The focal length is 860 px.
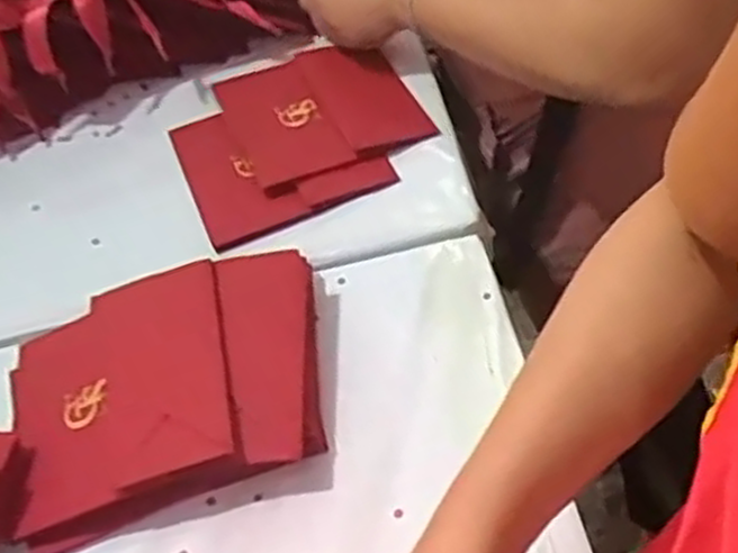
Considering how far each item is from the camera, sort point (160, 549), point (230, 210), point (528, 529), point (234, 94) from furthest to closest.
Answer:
point (234, 94) > point (230, 210) > point (160, 549) > point (528, 529)

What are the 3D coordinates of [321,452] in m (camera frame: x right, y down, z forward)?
(-0.027, 0.101, 0.503)

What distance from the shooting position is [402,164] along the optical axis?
2.084 ft

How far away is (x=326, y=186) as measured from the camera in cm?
62.6

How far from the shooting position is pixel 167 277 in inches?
21.99

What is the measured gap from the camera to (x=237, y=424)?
19.26 inches

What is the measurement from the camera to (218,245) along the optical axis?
618mm

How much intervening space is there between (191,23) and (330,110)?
13.6cm

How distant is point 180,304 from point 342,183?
150 mm

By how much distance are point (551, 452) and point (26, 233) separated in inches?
18.50

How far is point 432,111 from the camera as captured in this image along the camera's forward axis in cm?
67.5

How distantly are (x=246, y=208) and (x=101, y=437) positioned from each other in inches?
7.70

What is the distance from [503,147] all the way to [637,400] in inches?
15.79

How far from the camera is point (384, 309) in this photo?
0.575m

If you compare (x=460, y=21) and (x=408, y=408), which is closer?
(x=408, y=408)

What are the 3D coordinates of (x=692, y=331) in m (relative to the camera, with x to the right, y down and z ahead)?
(0.135, 0.023, 0.348)

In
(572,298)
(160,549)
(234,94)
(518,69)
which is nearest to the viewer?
(572,298)

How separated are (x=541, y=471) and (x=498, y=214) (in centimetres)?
46.6

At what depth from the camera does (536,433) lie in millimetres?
336

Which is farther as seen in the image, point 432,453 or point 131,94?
point 131,94

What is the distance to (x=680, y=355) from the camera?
1.152 feet

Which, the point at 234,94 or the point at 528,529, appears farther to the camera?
the point at 234,94

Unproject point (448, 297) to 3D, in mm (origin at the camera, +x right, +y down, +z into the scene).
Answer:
(53, 14, 571)
